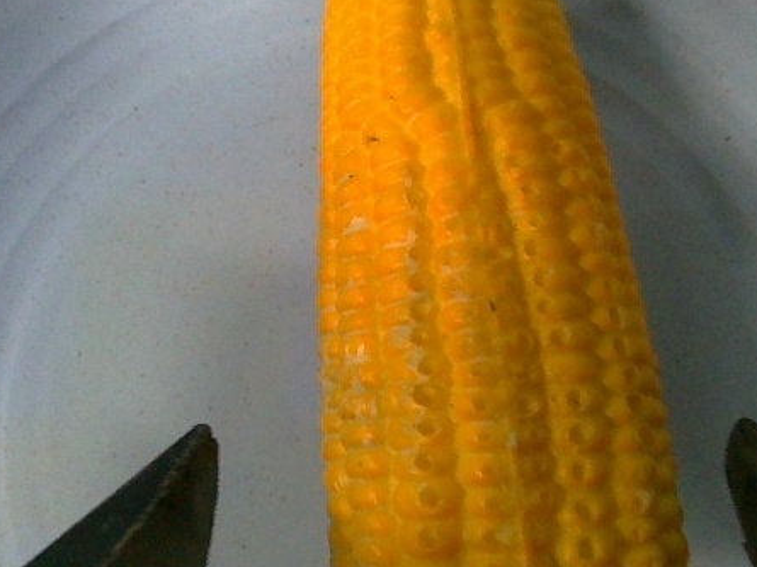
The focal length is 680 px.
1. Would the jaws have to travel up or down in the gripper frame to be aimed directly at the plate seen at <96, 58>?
Up.
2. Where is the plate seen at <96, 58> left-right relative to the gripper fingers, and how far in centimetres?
6.9 cm left.
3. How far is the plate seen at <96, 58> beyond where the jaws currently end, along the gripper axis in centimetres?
5.8 cm.
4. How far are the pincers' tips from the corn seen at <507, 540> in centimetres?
2.4 cm.
